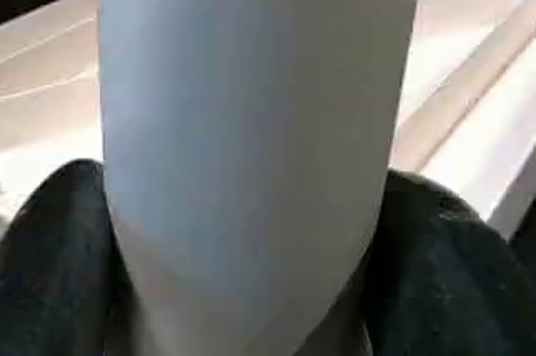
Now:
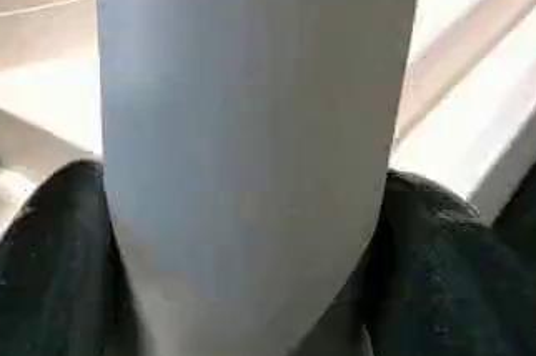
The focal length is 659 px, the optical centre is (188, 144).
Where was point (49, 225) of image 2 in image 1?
on the gripper
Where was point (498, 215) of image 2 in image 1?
hidden
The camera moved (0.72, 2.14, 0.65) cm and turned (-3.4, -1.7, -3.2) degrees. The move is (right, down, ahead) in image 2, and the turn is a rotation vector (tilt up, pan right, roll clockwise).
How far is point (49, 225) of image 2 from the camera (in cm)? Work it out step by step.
In image 1: it moves with the camera, so can't triangulate
Depth by eye ≈ 6.5 cm
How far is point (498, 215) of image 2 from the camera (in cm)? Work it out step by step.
In image 1: hidden, so can't triangulate
Depth by eye ≈ 25.3 cm
